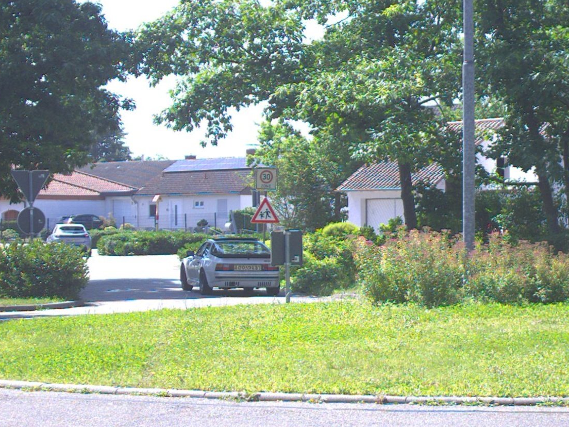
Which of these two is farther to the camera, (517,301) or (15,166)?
(15,166)

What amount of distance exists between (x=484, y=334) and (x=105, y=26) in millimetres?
25766

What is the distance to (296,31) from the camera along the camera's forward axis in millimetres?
42222

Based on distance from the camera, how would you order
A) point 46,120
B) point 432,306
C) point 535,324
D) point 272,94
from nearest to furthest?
point 535,324
point 432,306
point 46,120
point 272,94

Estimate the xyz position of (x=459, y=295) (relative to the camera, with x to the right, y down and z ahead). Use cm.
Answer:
(185, 86, 1863)

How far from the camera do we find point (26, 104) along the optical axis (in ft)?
134

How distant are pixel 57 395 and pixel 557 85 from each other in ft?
79.1

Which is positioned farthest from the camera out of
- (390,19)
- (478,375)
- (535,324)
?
(390,19)

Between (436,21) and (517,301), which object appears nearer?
(517,301)

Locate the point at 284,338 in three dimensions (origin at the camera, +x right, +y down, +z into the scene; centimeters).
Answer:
(0, 117, 1668)

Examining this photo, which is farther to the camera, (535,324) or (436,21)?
(436,21)

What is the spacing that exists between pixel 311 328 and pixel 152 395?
3.96m

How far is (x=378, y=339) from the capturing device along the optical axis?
16.6m

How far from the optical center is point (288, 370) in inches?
576

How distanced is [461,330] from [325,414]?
14.9 feet

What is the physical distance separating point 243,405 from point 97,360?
2522 mm

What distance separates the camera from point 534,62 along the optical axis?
120ft

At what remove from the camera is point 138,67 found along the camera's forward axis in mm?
41266

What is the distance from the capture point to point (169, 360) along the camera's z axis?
52.1 feet

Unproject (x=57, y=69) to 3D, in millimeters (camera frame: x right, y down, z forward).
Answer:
(-5294, -3329, 41426)

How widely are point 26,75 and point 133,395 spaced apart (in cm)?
2799

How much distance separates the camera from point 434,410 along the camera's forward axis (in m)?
12.7

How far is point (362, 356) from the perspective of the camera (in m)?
15.5
